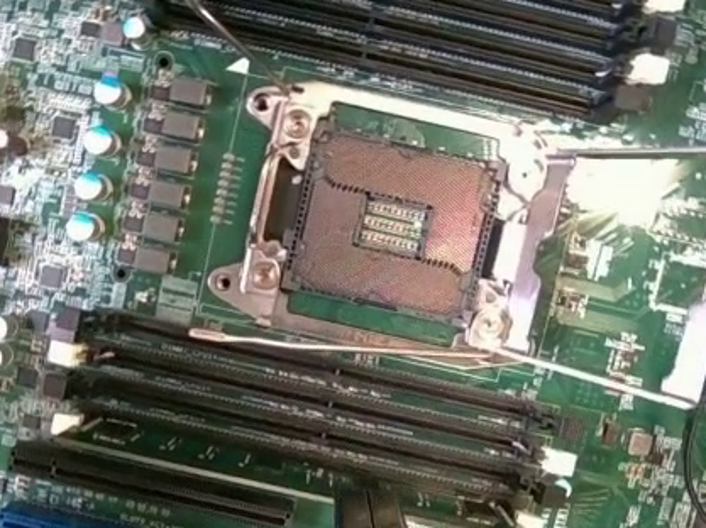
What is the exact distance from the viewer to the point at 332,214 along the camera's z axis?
205 millimetres

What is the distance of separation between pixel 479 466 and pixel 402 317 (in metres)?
0.052

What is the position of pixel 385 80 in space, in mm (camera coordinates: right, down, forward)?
(10, -56, 210)

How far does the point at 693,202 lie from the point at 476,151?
0.225 feet

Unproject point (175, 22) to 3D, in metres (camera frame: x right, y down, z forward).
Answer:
(-0.053, -0.072, 0.202)

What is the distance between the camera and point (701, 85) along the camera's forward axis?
0.212 meters

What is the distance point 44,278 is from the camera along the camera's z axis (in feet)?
0.669

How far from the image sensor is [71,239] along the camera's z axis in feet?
0.672

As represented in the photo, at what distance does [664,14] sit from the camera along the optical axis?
0.651 ft

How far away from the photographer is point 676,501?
0.211 metres

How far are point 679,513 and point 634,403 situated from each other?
3.9cm

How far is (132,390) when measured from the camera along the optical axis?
0.200 metres

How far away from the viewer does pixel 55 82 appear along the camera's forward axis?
0.674 ft

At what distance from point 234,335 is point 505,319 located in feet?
0.272

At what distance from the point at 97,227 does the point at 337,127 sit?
0.079 meters

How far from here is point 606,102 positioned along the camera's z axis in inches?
7.77

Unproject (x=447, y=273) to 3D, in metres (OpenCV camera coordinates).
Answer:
(0.029, 0.003, 0.207)

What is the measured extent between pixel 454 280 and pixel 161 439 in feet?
0.330
